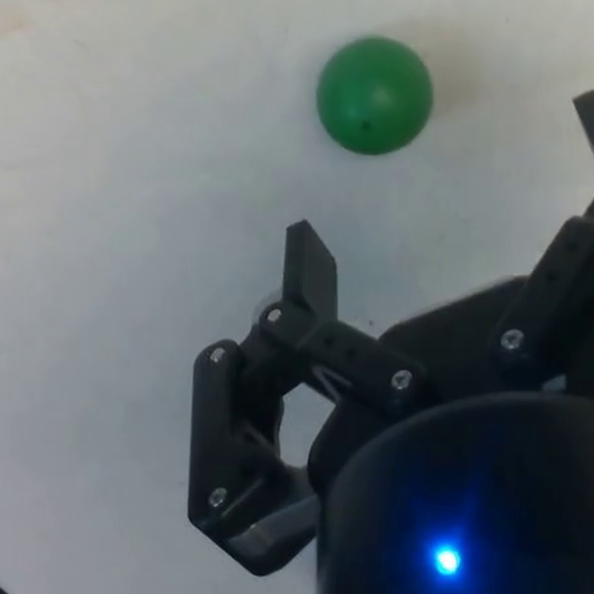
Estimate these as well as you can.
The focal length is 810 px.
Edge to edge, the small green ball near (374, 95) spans 4.2 centimetres.
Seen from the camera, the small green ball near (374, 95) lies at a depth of 28.6 centimetres.
